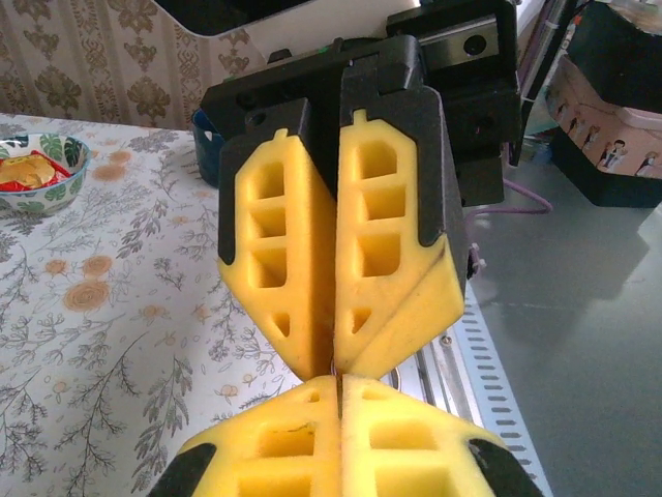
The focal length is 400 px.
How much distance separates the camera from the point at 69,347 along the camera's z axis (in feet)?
1.149

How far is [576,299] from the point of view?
18.91 inches

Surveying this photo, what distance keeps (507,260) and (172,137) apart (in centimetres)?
52.3

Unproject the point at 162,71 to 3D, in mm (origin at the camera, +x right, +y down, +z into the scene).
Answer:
(-273, -282, 636)

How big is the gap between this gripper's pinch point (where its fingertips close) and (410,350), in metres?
0.020

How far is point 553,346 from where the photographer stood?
0.424m

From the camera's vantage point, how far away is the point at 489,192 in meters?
0.144

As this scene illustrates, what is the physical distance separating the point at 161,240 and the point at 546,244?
49.8 centimetres

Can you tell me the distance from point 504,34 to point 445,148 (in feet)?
0.149

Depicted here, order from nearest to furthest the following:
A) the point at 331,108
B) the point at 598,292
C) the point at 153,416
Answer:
the point at 331,108, the point at 153,416, the point at 598,292

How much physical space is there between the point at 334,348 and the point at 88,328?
35.9 cm

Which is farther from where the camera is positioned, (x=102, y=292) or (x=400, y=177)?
(x=102, y=292)

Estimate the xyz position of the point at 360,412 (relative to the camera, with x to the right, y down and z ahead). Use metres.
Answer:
(0.005, 0.030, 0.073)

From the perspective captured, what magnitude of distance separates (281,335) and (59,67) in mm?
739

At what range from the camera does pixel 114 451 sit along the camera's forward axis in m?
0.296

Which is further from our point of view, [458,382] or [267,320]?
[458,382]

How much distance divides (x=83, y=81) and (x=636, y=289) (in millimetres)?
863

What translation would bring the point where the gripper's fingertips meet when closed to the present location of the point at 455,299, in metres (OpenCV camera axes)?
(0.027, -0.022, 0.003)

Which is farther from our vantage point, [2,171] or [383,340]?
[2,171]

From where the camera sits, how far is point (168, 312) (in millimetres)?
391

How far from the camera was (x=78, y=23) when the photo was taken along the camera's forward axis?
58.3 cm

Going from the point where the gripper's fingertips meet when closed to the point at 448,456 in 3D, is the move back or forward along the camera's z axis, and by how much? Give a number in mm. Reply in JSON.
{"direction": "back", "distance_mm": 34}

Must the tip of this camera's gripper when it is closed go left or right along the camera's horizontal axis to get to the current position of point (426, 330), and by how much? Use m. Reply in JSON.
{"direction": "right", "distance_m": 0.021}

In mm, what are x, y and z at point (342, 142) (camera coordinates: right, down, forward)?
(2, -27, 102)

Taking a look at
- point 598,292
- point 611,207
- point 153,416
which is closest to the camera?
point 153,416

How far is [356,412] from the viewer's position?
2.86 inches

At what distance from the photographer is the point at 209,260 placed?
44.8cm
